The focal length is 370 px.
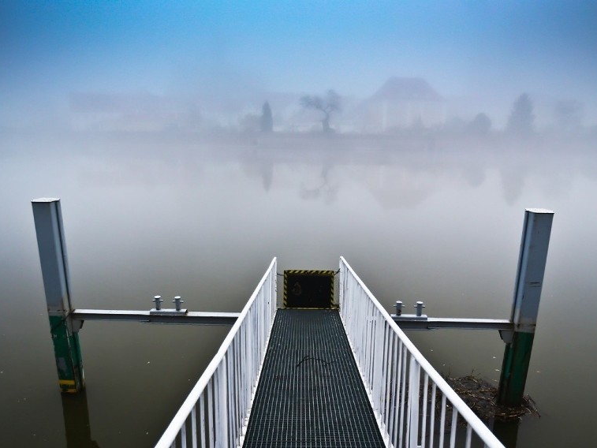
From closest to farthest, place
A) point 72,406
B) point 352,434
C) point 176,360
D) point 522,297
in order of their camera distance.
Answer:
point 352,434, point 522,297, point 72,406, point 176,360

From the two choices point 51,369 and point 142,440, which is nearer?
point 142,440

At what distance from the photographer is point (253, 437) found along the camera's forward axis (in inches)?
124

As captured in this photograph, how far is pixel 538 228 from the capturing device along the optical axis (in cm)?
539

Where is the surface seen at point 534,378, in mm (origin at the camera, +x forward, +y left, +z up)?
(7380, -4826, -3163)

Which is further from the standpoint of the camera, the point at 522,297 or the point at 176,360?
the point at 176,360

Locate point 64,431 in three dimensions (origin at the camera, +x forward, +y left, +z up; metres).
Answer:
(6.34, 3.95, -3.52)

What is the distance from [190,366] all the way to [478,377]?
19.8 ft

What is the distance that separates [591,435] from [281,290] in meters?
7.08

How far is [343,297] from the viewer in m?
5.93

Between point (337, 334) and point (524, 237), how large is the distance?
326cm

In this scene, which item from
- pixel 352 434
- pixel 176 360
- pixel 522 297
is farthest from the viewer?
pixel 176 360

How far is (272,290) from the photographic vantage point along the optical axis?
5.80m

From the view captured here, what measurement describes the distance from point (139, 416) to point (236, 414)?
14.8 feet

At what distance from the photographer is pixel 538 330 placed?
9336 millimetres

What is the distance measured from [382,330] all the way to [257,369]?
1503 millimetres

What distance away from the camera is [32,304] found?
415 inches

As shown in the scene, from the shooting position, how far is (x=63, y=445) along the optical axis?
20.3ft

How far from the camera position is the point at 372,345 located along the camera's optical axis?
3.84m

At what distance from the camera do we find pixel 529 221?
5.49 m

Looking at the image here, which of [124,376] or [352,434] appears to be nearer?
[352,434]

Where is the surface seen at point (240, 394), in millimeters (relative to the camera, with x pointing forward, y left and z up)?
(3207, 495, -1485)

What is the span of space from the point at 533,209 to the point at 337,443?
4.54m
